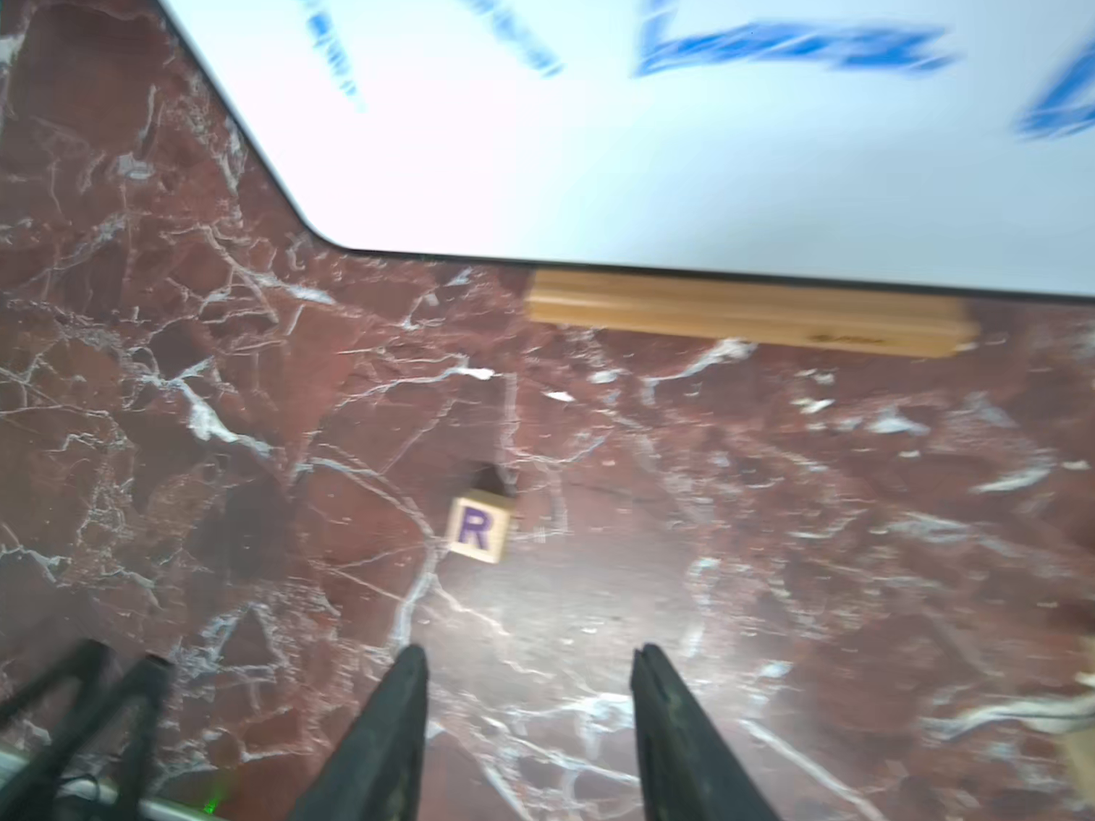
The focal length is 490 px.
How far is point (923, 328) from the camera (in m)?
0.21
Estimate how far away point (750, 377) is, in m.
0.28
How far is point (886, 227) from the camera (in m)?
0.19
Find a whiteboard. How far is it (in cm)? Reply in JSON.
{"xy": [941, 125], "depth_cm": 15.6}
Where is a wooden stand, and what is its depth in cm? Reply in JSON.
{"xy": [903, 324], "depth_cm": 20.9}
